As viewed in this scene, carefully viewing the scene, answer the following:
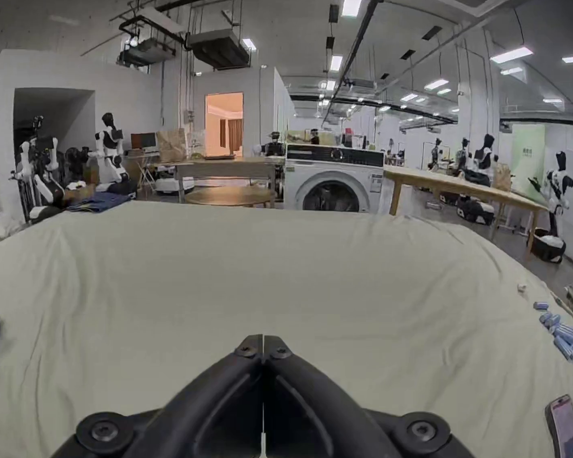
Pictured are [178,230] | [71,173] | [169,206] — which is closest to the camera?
[178,230]

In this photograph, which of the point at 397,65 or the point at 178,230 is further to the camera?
the point at 397,65

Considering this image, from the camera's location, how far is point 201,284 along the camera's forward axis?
0.402 meters

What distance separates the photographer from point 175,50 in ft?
14.144

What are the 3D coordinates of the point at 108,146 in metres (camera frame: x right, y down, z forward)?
(-2.781, -1.353, 2.760)

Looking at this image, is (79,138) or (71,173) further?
(79,138)

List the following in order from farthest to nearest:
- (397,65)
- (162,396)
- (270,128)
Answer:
(397,65) → (270,128) → (162,396)

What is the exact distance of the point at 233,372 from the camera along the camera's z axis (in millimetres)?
76

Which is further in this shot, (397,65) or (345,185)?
(397,65)

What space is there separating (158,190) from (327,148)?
339.3 cm

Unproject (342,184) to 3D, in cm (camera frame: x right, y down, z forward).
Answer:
(33.1, -26.2, 131.7)

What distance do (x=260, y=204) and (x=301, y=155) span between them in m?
0.558

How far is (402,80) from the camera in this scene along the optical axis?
20.877 ft

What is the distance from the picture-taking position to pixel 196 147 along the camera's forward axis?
5.587 ft

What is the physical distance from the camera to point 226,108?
6.188 meters

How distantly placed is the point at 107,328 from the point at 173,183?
3765 millimetres

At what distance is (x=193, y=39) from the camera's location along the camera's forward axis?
3664mm

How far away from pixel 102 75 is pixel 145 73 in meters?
1.460

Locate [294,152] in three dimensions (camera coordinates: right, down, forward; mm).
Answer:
(52, -437, 1270)

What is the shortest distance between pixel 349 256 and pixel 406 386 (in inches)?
13.95

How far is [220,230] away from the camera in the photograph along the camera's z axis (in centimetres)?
68.3

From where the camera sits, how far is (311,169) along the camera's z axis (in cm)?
128.7

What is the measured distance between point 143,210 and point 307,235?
694mm
